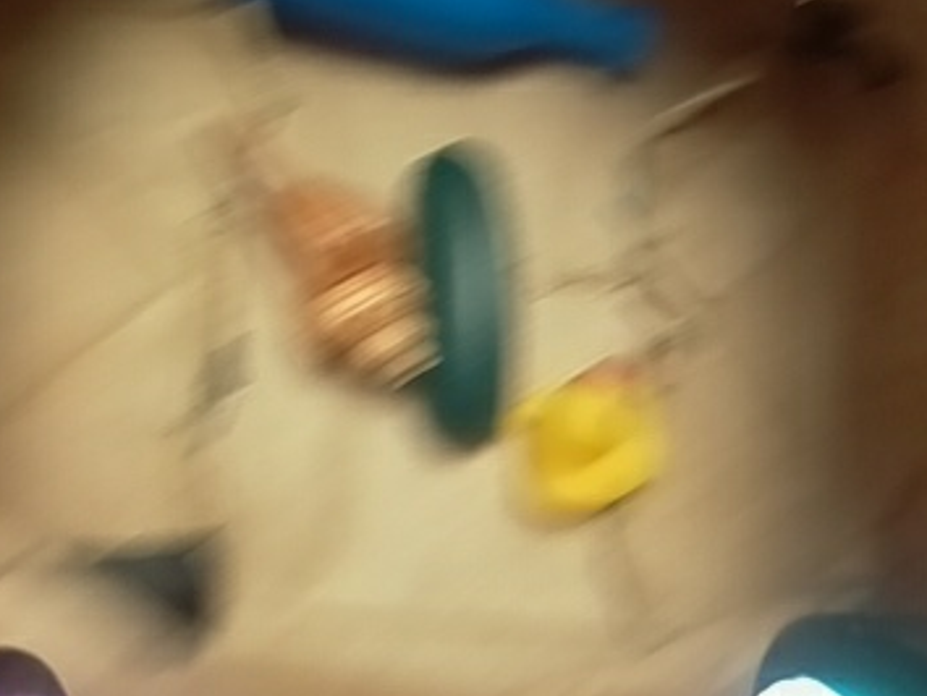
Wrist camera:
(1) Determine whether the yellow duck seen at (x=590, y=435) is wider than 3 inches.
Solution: no
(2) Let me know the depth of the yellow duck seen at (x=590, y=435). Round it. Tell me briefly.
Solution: The camera sees the yellow duck seen at (x=590, y=435) at a depth of 22 centimetres.
